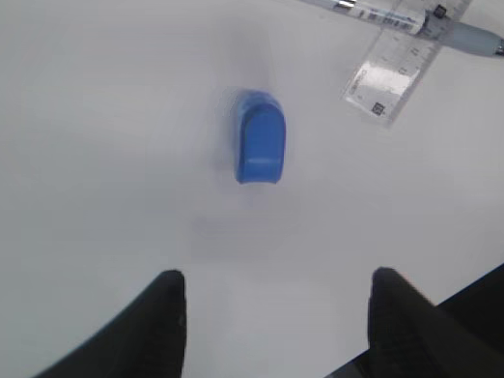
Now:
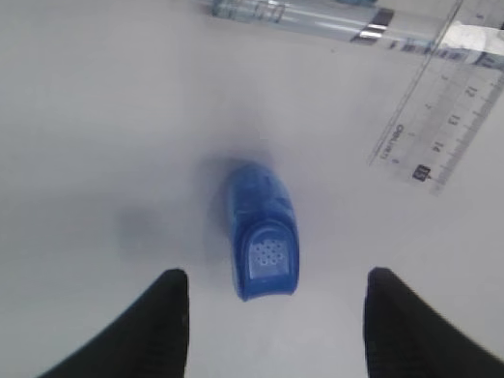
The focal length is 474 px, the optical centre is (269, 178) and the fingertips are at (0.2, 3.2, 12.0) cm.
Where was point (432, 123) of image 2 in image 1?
[386, 71]
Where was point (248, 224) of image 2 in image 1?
[251, 113]
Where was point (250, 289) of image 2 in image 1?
[246, 173]
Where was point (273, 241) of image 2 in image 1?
[267, 125]
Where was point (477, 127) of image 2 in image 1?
[419, 78]
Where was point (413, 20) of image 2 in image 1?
out of view
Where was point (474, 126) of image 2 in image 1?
[417, 77]
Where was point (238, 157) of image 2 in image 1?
[248, 86]
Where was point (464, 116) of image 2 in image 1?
[410, 69]
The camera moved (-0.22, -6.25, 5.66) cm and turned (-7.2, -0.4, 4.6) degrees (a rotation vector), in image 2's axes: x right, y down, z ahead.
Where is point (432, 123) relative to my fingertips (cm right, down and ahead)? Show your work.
In image 1: (386, 71)
Lens distortion: small
With the camera's turn undone = (386, 71) rotated by (7.2, 0.4, -4.6) degrees = (382, -4)
Parallax in y = -4 - 123 = -127 px
Pixels from centre = -4 - 178 = -182 px
Depth = (focal length × move down - pixels from centre × move ahead) / parallax = (474 × (-6.25) - (-182) × 5.66) / (-127) = (-2962.5 - (-1030.12)) / (-127) = -1932.38 / (-127) = 15.2 cm
Right of the camera = (x - centre x) × depth / focal length = (432 - 269) × 15.2 / 474 = 5.2 cm
Down from the camera = (y - centre y) × depth / focal length = (123 - 178) × 15.2 / 474 = -1.8 cm
From the fingertips = (right, down, depth) - fingertips = (5.2, -1.8, 15.2) - (0.2, 3.2, 12.0) = (5.0, -5.0, 3.2) cm
Between the fingers? no
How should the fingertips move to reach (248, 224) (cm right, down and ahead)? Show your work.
In image 1: (251, 113)
Lens distortion: small
With the camera's turn undone = (251, 113) rotated by (7.2, 0.4, -4.6) degrees = (246, 53)
Parallax in y = 53 - 224 = -171 px
Pixels from centre = 53 - 178 = -125 px
Depth = (focal length × move down - pixels from centre × move ahead) / parallax = (474 × (-6.25) - (-125) × 5.66) / (-171) = (-2962.5 - (-707.5)) / (-171) = -2255 / (-171) = 13.2 cm
Right of the camera = (x - centre x) × depth / focal length = (248 - 269) × 13.2 / 474 = -0.6 cm
Down from the camera = (y - centre y) × depth / focal length = (224 - 178) × 13.2 / 474 = 1.3 cm
From the fingertips = (right, down, depth) - fingertips = (-0.6, 1.3, 13.2) - (0.2, 3.2, 12.0) = (-0.8, -1.9, 1.2) cm
Between the fingers? no
